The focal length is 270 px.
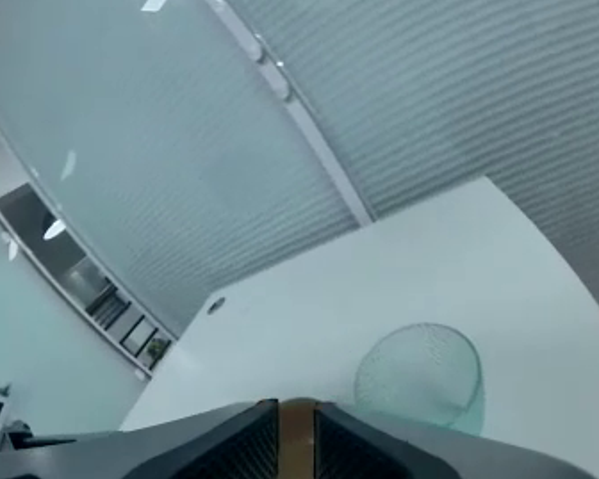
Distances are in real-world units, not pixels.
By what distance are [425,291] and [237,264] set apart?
2.045 ft

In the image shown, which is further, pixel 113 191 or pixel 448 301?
pixel 113 191

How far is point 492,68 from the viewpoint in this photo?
1.326ft

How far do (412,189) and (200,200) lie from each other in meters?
0.56

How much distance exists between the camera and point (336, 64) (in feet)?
1.61

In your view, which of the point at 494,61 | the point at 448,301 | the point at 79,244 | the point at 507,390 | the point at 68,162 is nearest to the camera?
the point at 507,390

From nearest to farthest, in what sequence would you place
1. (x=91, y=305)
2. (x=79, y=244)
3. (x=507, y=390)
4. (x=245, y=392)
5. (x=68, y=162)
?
1. (x=507, y=390)
2. (x=245, y=392)
3. (x=68, y=162)
4. (x=79, y=244)
5. (x=91, y=305)

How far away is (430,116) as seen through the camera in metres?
0.49

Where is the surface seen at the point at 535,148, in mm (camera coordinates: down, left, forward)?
(-200, -486, 443)

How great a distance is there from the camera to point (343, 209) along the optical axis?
654 millimetres

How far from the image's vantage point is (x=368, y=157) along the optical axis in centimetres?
56.7

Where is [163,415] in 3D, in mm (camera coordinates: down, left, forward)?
(321, 254, 399)

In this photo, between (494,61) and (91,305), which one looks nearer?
(494,61)

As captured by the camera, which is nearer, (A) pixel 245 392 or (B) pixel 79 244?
(A) pixel 245 392

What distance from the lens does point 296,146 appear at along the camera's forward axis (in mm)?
605

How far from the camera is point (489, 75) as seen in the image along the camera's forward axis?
41.3cm

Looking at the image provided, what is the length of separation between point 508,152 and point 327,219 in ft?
1.45

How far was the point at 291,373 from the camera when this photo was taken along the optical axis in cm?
33.0

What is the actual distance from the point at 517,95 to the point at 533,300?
440mm

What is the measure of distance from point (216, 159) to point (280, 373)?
1.788 feet

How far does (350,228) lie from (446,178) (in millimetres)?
256

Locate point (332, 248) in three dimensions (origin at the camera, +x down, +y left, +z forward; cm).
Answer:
(1.9, -7.2, 57.9)

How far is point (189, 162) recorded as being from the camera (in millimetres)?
691
